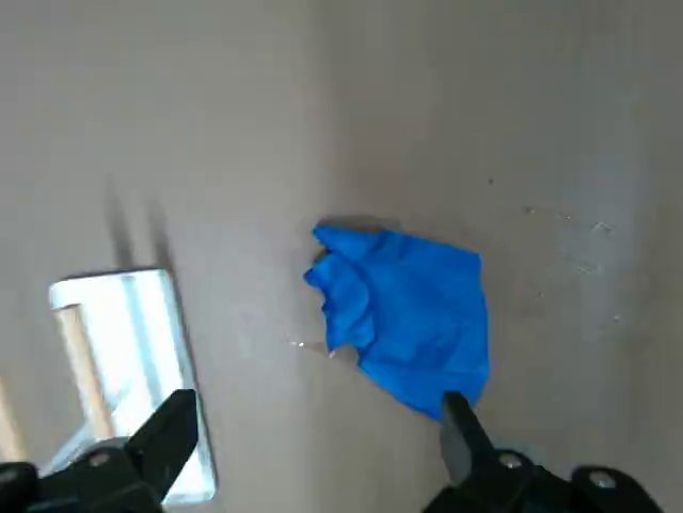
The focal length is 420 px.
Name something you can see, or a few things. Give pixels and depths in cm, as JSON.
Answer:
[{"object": "rag", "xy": [412, 316], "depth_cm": 35.1}]

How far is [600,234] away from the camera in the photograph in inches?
14.45

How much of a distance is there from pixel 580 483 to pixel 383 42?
1.092ft

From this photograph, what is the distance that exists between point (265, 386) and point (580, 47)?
1.322 feet

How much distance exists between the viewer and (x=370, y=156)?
1.157ft

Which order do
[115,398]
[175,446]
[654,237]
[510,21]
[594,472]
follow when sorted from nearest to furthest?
[594,472], [175,446], [510,21], [654,237], [115,398]

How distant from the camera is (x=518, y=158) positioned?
13.89 inches

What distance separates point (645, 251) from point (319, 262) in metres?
0.29

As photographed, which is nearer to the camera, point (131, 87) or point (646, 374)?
point (131, 87)

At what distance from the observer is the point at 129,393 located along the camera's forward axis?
1.297 feet

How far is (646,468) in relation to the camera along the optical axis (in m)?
0.42

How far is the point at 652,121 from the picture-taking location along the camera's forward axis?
34.6 cm

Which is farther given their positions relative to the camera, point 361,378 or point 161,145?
point 361,378

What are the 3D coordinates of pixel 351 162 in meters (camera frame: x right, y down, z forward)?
(0.007, -0.085, 0.354)

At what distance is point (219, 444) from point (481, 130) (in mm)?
383

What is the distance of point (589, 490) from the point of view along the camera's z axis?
86 mm

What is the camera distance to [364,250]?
1.137ft

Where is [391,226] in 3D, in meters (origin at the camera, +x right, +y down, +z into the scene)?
(0.042, -0.032, 0.367)
